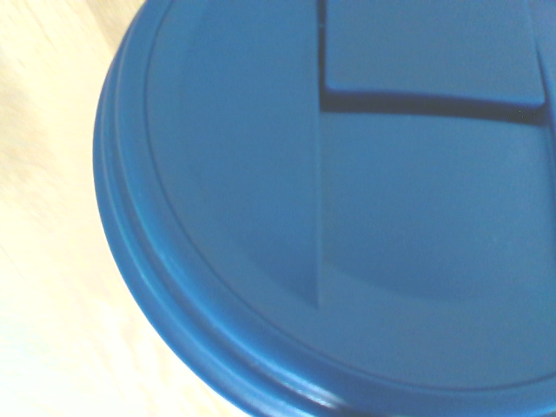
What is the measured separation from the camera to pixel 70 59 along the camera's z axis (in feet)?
1.08

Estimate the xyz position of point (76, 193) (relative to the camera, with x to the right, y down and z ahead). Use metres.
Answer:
(-0.139, -0.007, 0.364)

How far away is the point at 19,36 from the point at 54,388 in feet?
0.88

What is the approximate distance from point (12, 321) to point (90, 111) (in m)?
0.17

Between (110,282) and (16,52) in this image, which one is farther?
(110,282)

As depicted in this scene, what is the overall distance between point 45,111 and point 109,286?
0.449 ft

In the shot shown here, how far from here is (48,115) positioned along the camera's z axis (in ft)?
1.11

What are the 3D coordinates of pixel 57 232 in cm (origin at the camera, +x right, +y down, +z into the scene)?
(-15.5, 2.0, 37.1)

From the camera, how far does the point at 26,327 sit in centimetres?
39.2

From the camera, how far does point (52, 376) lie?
41.5cm

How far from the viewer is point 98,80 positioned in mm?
337

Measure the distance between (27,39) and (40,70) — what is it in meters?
0.02

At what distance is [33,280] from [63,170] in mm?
87

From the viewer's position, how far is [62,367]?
414 millimetres

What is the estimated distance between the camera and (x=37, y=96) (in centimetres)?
33.1

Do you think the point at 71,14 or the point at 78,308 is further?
the point at 78,308

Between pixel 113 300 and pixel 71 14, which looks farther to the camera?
pixel 113 300

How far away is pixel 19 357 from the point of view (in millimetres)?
400

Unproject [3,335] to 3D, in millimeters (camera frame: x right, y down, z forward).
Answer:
(-202, 97, 390)

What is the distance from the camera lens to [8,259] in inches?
14.47
